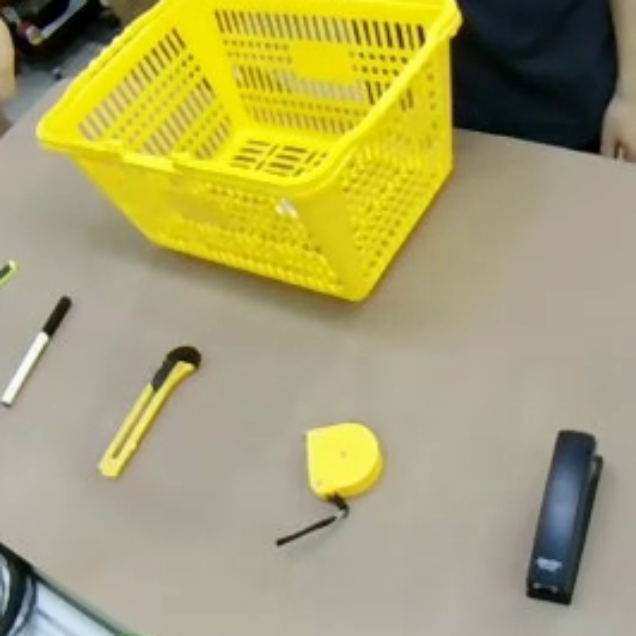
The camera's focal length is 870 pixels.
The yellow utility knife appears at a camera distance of 79.0 centimetres.
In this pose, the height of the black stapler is 5.5 centimetres.
